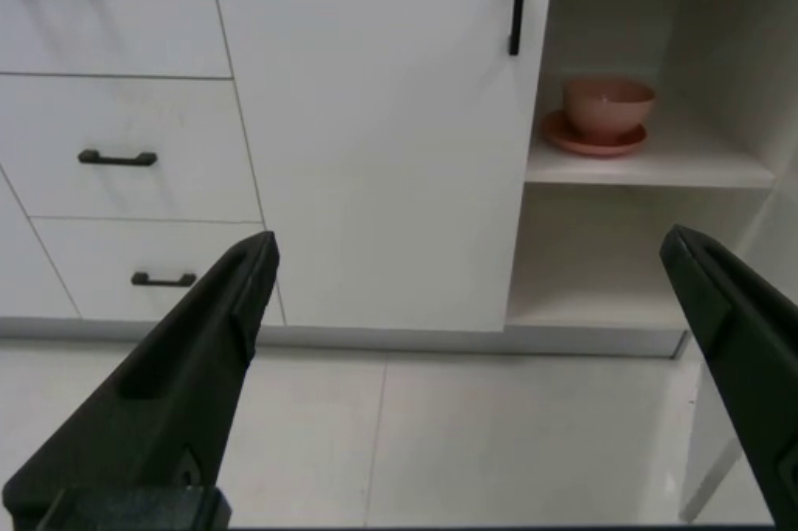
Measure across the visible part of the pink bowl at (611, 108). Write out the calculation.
Physical size ~ 13.1 cm
Opposite edges: (564, 108), (651, 108)
Size in the image = 651 - 564 = 87 px
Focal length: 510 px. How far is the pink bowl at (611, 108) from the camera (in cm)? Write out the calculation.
Distance from the camera = focal length * physical size / size in the image = 510 * 13.1 / 87 = 76.8 cm
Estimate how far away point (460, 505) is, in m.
0.78
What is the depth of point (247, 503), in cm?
76.4
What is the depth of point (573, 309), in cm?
95.0
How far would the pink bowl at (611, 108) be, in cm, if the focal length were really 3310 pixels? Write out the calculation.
Distance from the camera = focal length * physical size / size in the image = 3310 * 13.1 / 87 = 498.4 cm
